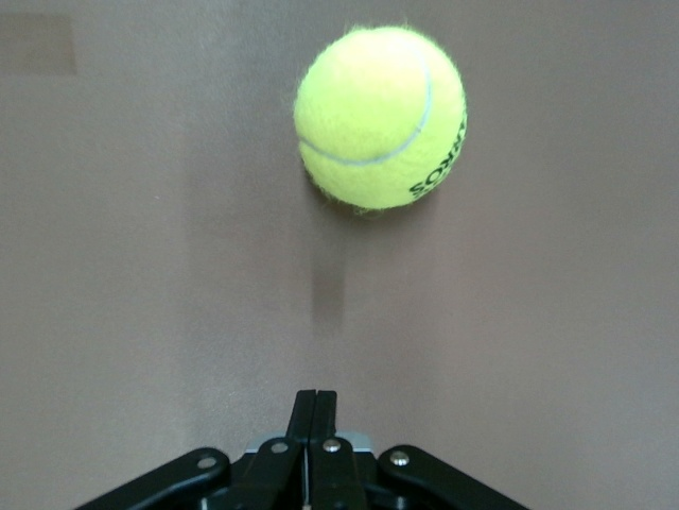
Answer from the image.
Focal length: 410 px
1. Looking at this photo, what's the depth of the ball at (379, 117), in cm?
14.0 cm
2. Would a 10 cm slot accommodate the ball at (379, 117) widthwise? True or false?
true
